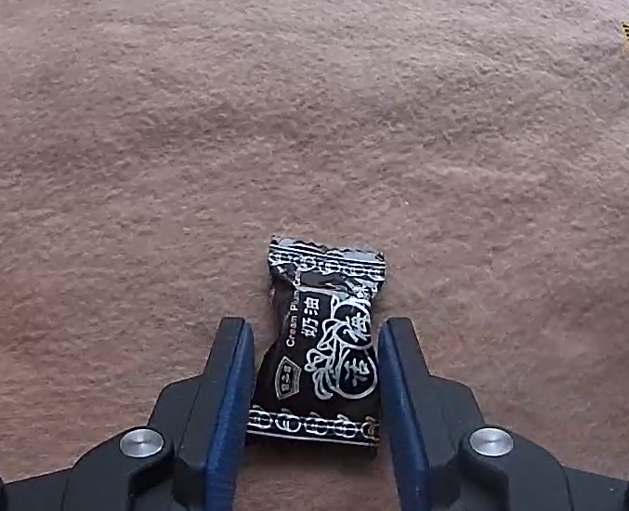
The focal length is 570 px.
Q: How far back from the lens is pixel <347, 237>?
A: 143 millimetres
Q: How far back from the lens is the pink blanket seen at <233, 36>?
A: 169 millimetres
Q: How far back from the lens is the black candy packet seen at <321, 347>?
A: 118 millimetres
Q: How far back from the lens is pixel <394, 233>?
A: 145 millimetres
